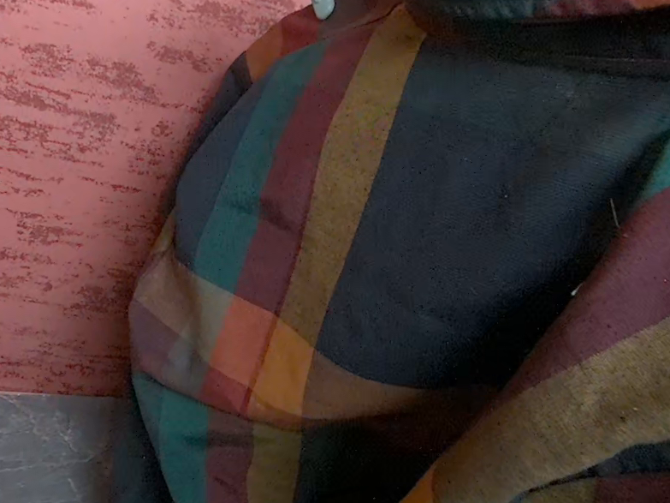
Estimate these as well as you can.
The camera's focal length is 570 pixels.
The estimated depth of the spot at (39, 26) from the camera is 15.3 inches.
The estimated depth of the spot at (255, 18) from the camera is 18.4 inches.
The estimated depth of the spot at (176, 112) from the camera is 18.7 inches.
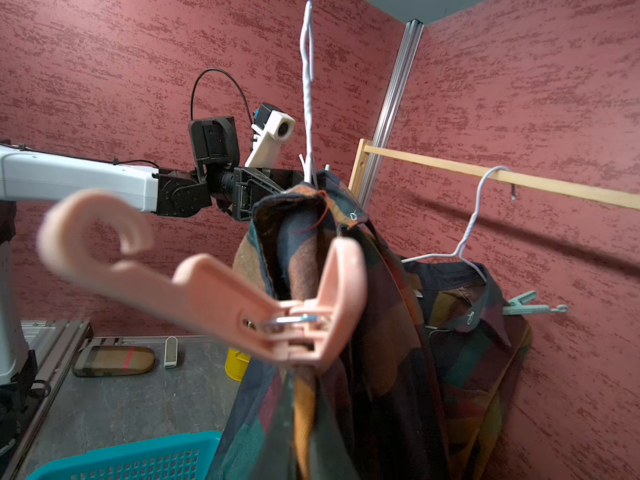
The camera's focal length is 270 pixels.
The estimated depth of the spot at (325, 114) from the camera is 29.9 inches.
The estimated depth of the spot at (114, 366) from the camera is 22.3 inches.
The estimated depth of the spot at (607, 244) from the camera is 15.9 inches.
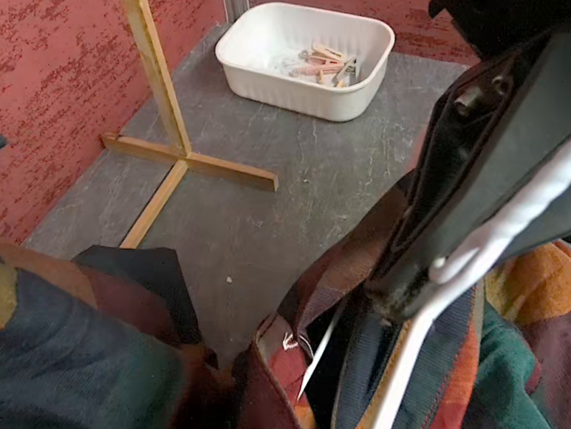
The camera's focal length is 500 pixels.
The estimated depth of the spot at (474, 180) from the camera is 5.0 inches.
The estimated depth of the spot at (233, 15) from the camera is 36.1 inches.
The estimated depth of the spot at (30, 195) from the camera is 24.7 inches.
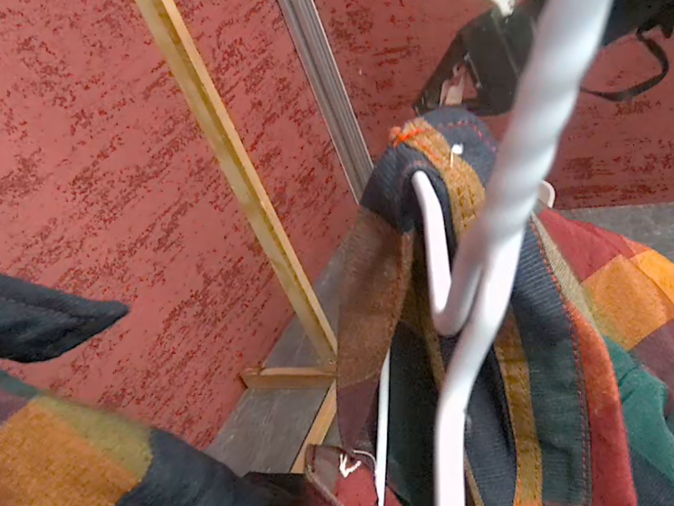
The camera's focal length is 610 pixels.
The estimated depth of the spot at (101, 55) from the camera is 25.6 inches.
The estimated depth of the spot at (88, 501) from the camera is 6.3 inches.
The estimated depth of the spot at (61, 192) from the camera is 23.7 inches.
